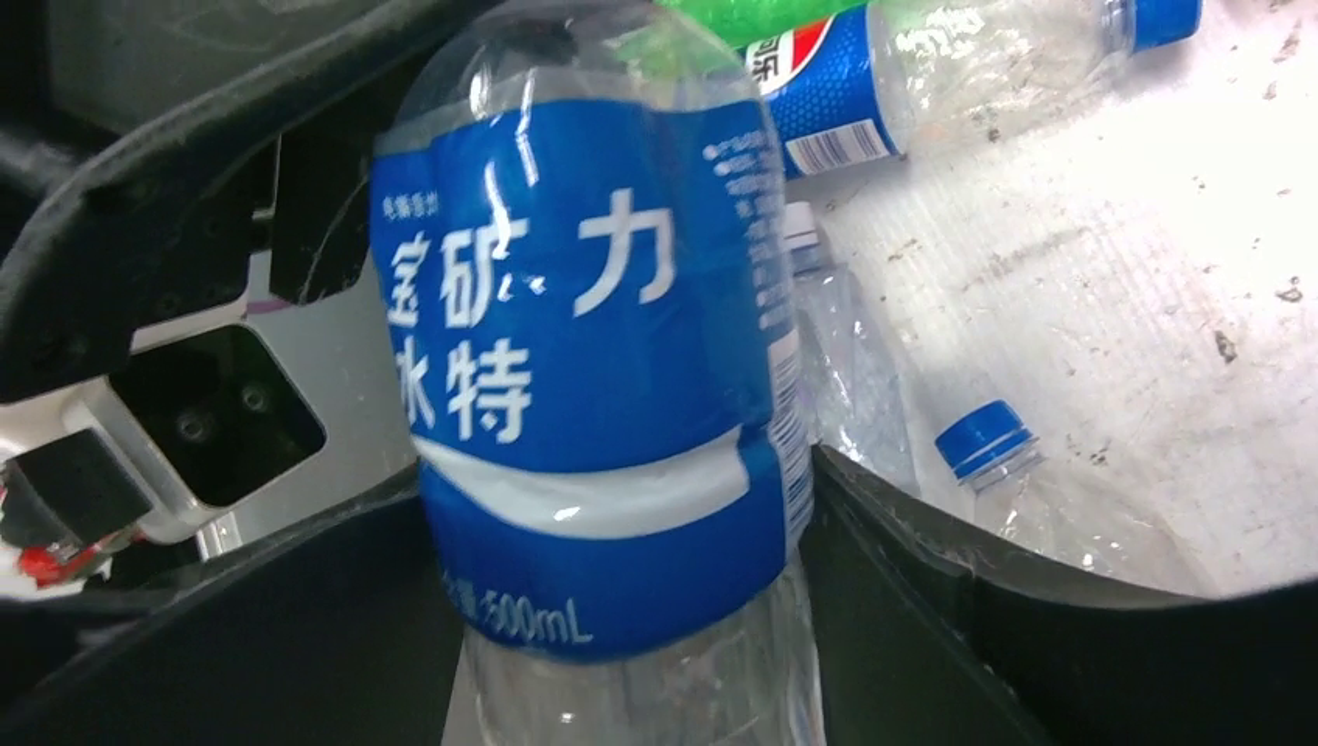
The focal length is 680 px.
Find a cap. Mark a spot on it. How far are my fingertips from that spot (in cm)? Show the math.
Where the fingertips would meet: at (640, 455), depth ≈ 14.9 cm
Cap: at (990, 434), depth ≈ 24.0 cm
Ahead = object depth − fingertip depth = 24.0 − 14.9 = 9.1 cm
Right of the fingertips ≈ 12.3 cm
Down from the fingertips ≈ 0.4 cm
Total distance = √(ahead² + right² + down²) = √(9.1² + 12.3² + 0.4²) = 15.3 cm
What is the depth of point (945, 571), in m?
0.078
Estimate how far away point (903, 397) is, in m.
0.285
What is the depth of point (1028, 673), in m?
0.060
